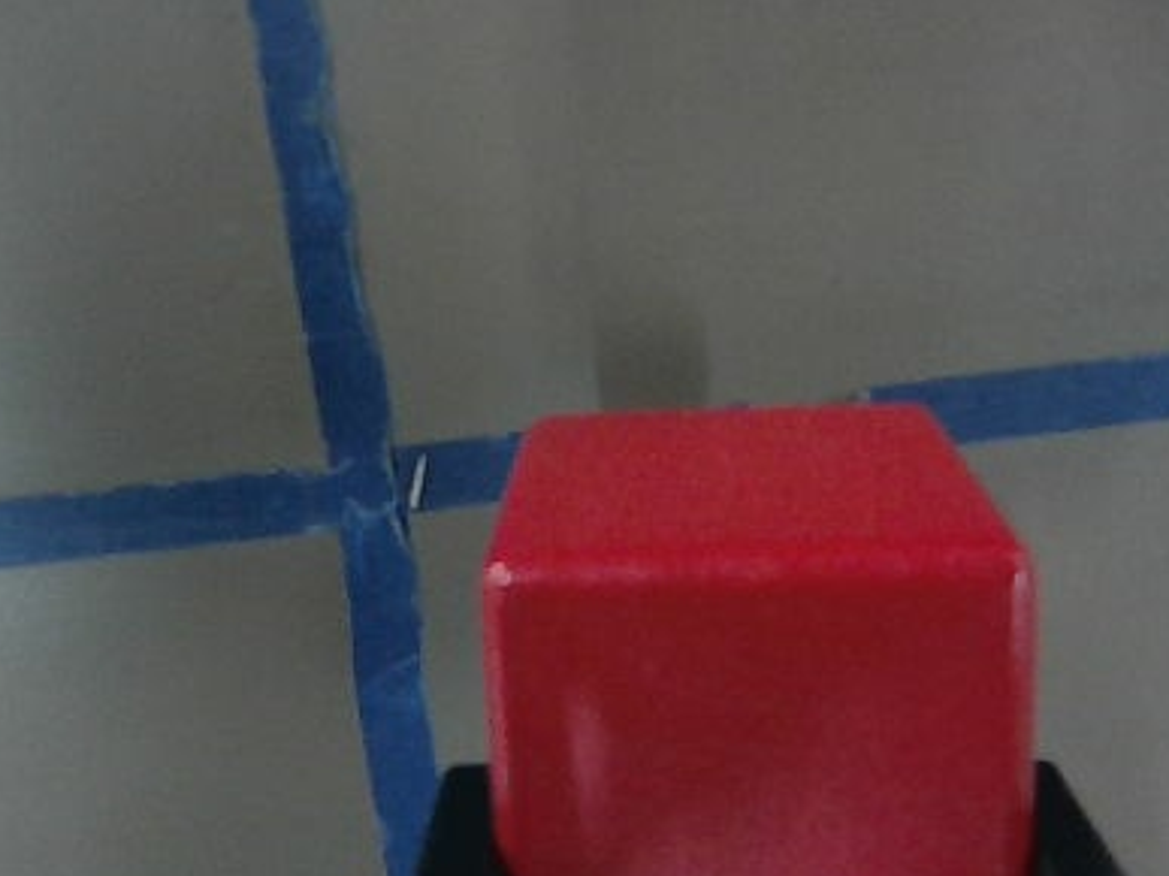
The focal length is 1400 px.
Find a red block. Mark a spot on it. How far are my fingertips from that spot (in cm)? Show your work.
Where the fingertips would meet: pixel (745, 840), depth ≈ 16.0 cm
Red block: pixel (759, 617), depth ≈ 13.1 cm
Forward = object depth - fingertip depth = 13.1 - 16.0 = -2.9 cm
Right of the fingertips ≈ -0.1 cm
Down from the fingertips ≈ -3.1 cm
Distance = √(forward² + right² + down²) = √((-2.9)² + (-0.1)² + (-3.1)²) = 4.2 cm
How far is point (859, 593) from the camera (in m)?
0.131
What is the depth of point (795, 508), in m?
0.142
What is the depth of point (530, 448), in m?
0.166
